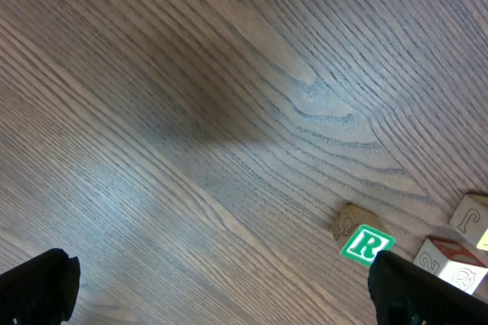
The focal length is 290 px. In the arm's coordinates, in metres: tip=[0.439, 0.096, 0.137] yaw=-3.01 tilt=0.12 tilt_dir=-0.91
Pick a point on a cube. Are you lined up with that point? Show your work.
Cube: at (444, 257)
Going straight down, the gripper lands at: (224, 143)
Offset right in the picture ≈ 0.171 m
Offset up in the picture ≈ -0.078 m
Picture right, in the arm's axes = (cos(yaw), sin(yaw)) = (cos(-3.01), sin(-3.01)) = (-0.991, -0.131)
Picture up, in the arm's axes = (-sin(yaw), cos(yaw)) = (0.131, -0.991)
Move = offset right × picture right + offset up × picture up = 0.171 × (-0.991, -0.131) + (-0.078) × (0.131, -0.991) = (-0.180, 0.055) m
Goal = tip + move = (0.439, 0.096) + (-0.180, 0.055) = (0.259, 0.151) m
Distance to move = √((-0.180)² + 0.055²) = 0.188 m
Lined up (within 0.02 m)? 0.188 ≥ 0.02, so no
